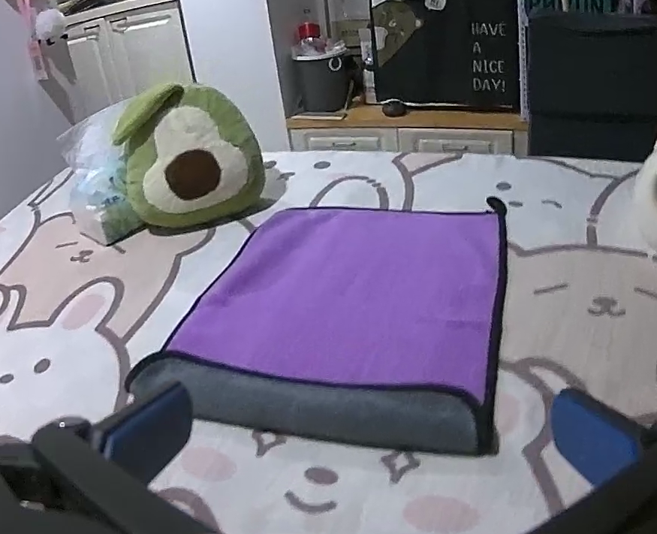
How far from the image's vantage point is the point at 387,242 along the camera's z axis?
60.2 cm

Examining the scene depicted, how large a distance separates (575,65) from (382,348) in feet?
3.364

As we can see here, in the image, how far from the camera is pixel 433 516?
33.7cm

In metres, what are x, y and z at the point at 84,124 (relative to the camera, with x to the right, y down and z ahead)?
(-0.330, -0.189, 0.683)

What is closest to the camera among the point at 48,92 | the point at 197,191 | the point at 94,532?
the point at 94,532

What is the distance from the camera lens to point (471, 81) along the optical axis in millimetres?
2175

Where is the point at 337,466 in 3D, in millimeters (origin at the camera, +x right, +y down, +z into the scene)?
(5, 142, 383)

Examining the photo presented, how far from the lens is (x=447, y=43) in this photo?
6.977ft

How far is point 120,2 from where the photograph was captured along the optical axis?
2.360 metres

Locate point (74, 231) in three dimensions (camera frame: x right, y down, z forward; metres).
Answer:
(-0.368, -0.050, 0.750)

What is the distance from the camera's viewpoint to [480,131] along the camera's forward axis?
2195 mm

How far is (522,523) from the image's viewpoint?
0.318 metres

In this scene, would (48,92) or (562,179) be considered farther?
(48,92)

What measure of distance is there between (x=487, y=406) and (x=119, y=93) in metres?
2.774

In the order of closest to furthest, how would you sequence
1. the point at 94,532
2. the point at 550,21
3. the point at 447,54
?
the point at 94,532 → the point at 550,21 → the point at 447,54

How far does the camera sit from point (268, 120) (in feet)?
8.181

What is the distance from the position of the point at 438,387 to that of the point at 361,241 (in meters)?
0.242

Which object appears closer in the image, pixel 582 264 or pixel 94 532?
pixel 94 532

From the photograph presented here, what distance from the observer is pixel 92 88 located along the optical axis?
2.702 metres

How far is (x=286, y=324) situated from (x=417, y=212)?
8.94 inches

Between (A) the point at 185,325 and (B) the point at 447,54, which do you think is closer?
(A) the point at 185,325

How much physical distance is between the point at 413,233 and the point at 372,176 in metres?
0.165

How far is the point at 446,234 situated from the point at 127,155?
41.8 centimetres
